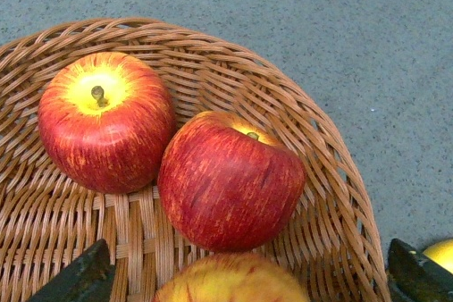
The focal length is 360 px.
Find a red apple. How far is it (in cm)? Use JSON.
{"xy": [106, 117], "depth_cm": 16.7}
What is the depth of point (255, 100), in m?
0.210
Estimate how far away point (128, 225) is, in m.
0.215
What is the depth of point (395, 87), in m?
0.299
